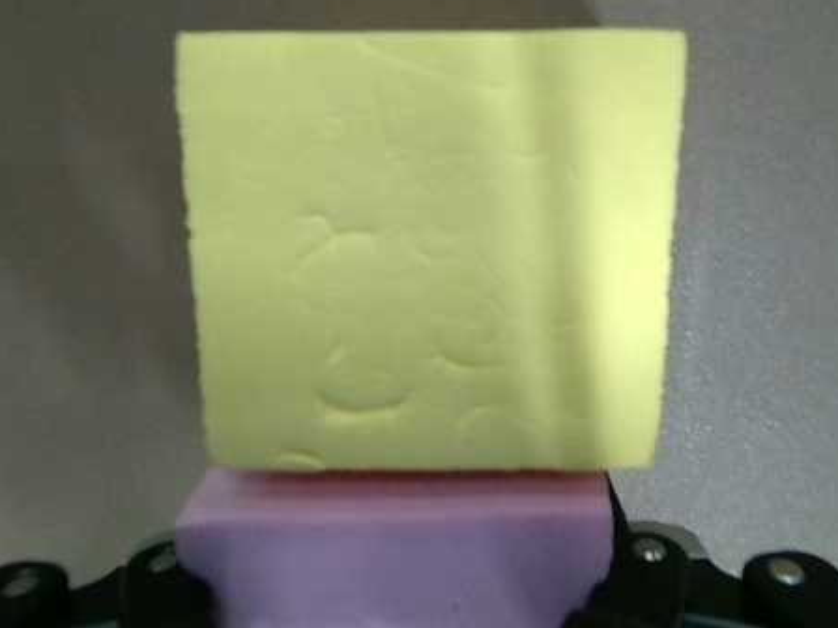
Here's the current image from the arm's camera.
Question: What displacement of the yellow block @ (431, 214), in camera-frame left/right, up/down and forward/back, would make it coincide with the pink block @ (322, 565)?
Answer: Left by 0.6 in; down by 1.9 in; forward by 0.3 in

Question: width of the yellow block @ (431, 214) more than 1 in?
Answer: Yes

